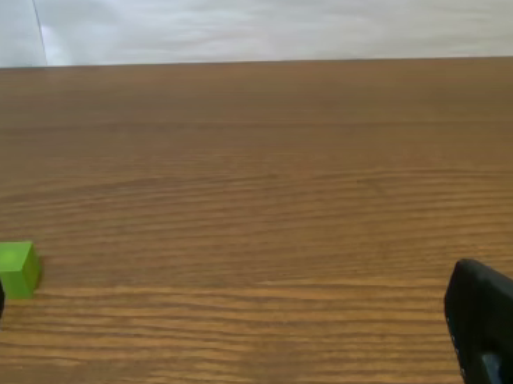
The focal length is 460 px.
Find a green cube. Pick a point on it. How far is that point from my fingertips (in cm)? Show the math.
Where the fingertips would meet: at (222, 282), depth ≈ 9.9 cm
Green cube: at (14, 255), depth ≈ 30.4 cm
Forward = object depth − fingertip depth = 30.4 − 9.9 = 20.5 cm
Right of the fingertips ≈ -13.8 cm
Down from the fingertips ≈ 4.5 cm
Total distance = √(forward² + right² + down²) = √(20.5² + (-13.8)² + 4.5²) = 25.1 cm
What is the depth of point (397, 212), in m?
0.371
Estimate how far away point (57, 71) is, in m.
0.626
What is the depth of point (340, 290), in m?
0.305
